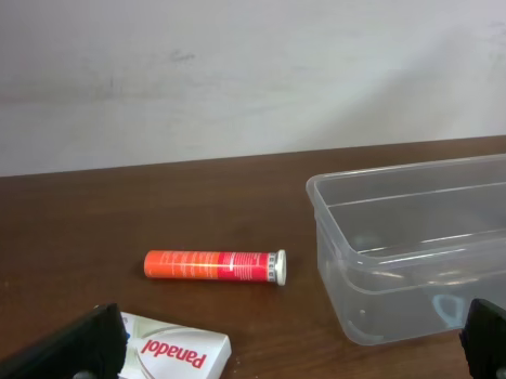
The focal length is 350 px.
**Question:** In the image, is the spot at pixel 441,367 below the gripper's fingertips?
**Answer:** yes

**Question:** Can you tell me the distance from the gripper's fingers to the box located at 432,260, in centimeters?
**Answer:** 18.0 cm

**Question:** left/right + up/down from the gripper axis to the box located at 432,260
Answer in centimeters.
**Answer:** 9.5 cm to the right, then 7.7 cm down

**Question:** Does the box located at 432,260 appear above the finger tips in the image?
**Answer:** yes

